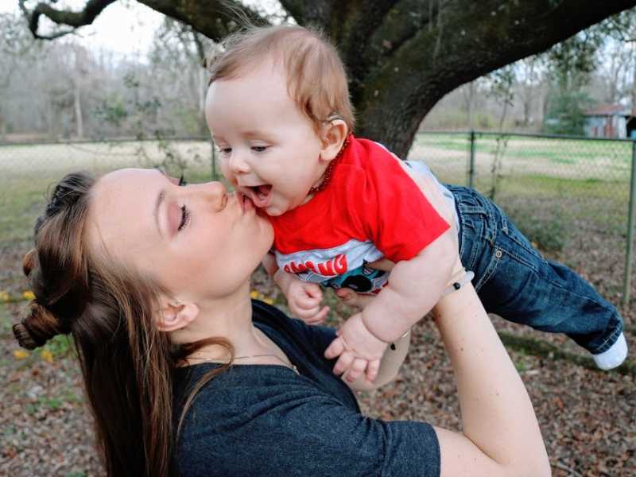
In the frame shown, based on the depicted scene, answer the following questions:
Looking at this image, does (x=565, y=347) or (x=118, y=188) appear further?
(x=565, y=347)

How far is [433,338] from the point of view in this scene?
5342 mm

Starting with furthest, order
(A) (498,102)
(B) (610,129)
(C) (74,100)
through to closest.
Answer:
(C) (74,100) → (B) (610,129) → (A) (498,102)

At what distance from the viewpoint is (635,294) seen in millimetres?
5993

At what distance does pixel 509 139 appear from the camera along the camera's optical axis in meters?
8.34

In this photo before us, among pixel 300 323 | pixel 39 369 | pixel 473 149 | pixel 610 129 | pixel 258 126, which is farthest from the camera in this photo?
pixel 610 129

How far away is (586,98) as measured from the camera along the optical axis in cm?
2193

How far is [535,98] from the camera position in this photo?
1390 centimetres

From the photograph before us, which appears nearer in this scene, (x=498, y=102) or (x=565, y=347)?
(x=565, y=347)

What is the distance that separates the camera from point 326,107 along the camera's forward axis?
1.37 metres

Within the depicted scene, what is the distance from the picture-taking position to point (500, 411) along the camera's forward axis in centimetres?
126

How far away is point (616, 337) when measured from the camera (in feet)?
6.29

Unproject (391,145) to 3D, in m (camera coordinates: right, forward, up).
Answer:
(0.59, 4.72, 0.75)

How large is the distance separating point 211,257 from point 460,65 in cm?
335

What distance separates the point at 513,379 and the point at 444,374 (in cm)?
362

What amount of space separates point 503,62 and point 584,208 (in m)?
4.75

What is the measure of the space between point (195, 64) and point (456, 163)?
16.0 feet

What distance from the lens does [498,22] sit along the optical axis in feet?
13.0

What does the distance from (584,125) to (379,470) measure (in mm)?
23852

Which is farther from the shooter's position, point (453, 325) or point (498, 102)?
point (498, 102)

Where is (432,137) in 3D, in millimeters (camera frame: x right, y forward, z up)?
(2093, 10761, 1861)

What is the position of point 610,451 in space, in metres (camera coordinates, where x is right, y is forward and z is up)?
(1.86, 3.74, -1.35)

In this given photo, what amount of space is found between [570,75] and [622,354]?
6191mm
